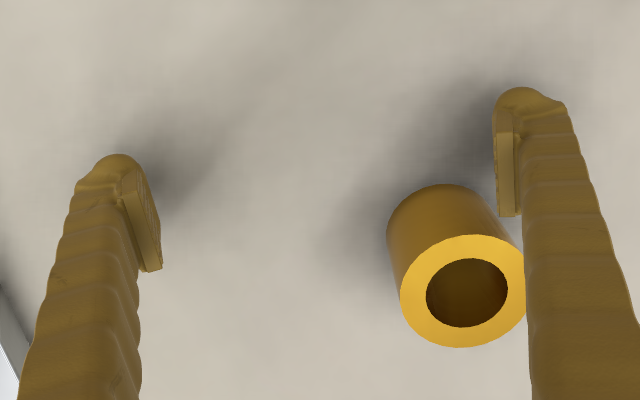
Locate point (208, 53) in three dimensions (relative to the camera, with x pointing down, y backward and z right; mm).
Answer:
(-60, -227, -46)

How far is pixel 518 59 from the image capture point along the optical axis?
22.9 cm

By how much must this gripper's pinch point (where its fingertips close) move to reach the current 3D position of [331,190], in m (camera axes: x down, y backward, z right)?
(0.010, -0.019, 0.005)

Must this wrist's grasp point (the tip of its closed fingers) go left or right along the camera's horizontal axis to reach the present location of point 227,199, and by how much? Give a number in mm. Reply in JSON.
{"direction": "left", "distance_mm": 42}

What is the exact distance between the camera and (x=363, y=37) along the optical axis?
225 mm

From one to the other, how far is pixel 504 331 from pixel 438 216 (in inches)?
2.09

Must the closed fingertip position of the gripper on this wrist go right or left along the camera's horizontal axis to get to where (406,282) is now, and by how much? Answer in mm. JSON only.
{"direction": "right", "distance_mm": 33}

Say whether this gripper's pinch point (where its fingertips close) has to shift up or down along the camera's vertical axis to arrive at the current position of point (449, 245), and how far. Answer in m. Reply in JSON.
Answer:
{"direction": "down", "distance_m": 0.031}

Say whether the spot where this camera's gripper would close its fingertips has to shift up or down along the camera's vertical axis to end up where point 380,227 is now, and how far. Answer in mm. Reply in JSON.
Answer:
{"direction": "down", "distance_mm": 27}

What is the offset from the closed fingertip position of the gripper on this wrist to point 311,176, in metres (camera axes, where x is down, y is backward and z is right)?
(0.004, -0.016, -0.004)

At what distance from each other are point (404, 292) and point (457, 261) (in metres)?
0.060

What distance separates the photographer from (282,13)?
0.725ft

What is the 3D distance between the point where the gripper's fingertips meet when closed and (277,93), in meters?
0.036

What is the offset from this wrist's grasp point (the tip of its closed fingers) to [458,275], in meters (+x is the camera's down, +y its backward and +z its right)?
(0.049, -0.022, 0.064)

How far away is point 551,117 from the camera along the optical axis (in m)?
0.197

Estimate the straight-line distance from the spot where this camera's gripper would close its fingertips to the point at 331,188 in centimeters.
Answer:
2.1

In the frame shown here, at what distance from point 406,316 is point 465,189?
0.066m

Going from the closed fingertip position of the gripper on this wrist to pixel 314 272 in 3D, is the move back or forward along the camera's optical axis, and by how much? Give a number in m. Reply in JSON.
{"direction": "forward", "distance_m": 0.036}

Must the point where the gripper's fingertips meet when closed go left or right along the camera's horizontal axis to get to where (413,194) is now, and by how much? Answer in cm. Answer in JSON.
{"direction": "right", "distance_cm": 4.2}

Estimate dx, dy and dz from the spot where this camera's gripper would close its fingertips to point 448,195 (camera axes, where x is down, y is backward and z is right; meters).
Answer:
(0.012, -0.005, 0.055)
